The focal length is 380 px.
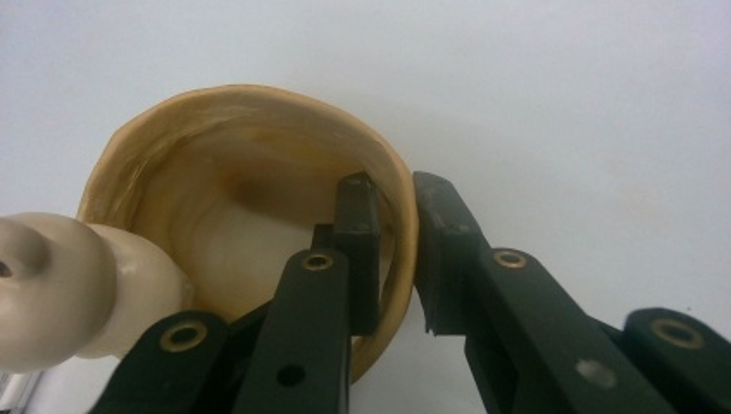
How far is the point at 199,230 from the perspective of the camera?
0.14 metres

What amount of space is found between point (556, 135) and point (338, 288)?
14.4 cm

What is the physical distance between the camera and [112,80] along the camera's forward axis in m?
0.20

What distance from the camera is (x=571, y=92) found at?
0.573 feet

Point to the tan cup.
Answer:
[164,147]

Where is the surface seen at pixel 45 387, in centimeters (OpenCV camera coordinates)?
(-13.2, 7.4, 15.4)

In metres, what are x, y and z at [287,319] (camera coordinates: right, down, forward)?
(-0.012, 0.018, 0.060)

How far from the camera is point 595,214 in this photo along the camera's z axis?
0.16m

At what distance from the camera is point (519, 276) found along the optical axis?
0.07 metres

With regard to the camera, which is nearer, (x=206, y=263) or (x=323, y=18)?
(x=206, y=263)

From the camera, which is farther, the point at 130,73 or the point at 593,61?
the point at 130,73

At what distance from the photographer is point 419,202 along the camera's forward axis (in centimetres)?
9.5

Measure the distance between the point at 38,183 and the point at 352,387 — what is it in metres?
0.18

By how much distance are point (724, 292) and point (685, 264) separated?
15 mm

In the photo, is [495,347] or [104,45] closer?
[495,347]

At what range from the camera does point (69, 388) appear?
15.3cm

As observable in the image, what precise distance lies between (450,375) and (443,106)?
0.12m

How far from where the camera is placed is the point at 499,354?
0.07 meters
